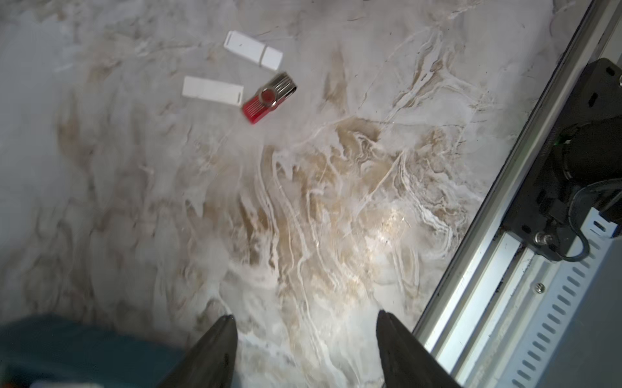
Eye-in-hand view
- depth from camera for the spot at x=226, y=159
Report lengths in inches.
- 8.3 inches
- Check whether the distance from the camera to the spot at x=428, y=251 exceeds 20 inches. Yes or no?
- No
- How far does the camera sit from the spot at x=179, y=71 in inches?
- 8.2 inches
